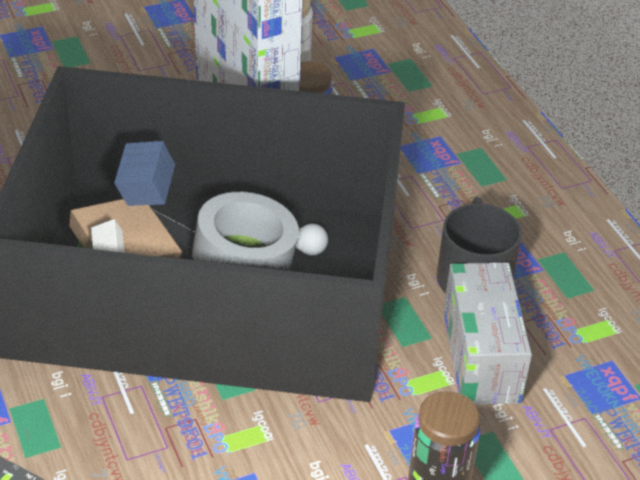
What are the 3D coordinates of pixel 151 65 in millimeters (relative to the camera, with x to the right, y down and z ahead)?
(-230, -238, 1840)

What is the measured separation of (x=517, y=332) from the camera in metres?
1.390

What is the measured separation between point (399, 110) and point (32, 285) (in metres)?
0.449

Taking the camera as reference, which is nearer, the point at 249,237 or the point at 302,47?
the point at 249,237

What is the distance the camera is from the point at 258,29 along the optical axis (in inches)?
59.92

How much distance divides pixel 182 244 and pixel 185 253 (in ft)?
0.051

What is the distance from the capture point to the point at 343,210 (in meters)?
1.628

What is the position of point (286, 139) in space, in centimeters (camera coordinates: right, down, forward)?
(-3.9, -11.7, 156.5)

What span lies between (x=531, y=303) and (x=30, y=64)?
2.515 feet

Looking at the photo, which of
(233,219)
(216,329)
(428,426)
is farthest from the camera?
(233,219)

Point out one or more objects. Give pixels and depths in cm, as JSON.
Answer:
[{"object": "jar", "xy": [445, 438], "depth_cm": 123.4}, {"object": "box", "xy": [486, 333], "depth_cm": 138.7}]

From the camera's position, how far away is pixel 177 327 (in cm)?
137.4

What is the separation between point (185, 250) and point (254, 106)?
0.184 metres

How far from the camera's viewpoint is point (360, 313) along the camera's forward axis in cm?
132.7

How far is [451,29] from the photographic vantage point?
1.931 metres

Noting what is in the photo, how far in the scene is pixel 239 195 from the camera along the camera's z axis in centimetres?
148.8

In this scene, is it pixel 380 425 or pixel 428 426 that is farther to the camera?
pixel 380 425

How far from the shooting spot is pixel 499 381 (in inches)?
54.92
